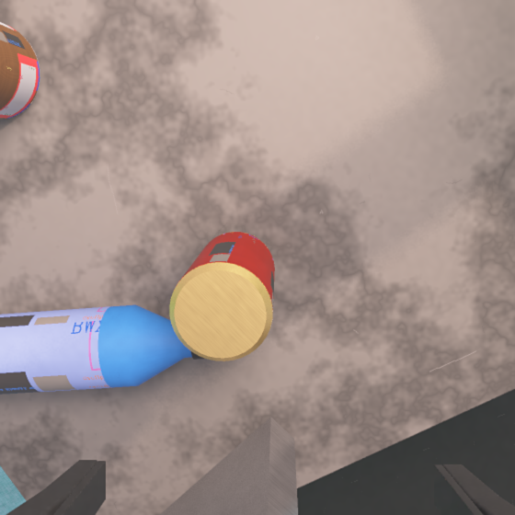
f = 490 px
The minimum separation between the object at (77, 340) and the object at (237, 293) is 0.4 inches.
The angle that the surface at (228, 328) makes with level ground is 0°.
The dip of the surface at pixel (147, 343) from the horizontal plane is 35°.
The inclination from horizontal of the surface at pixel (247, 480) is 90°.
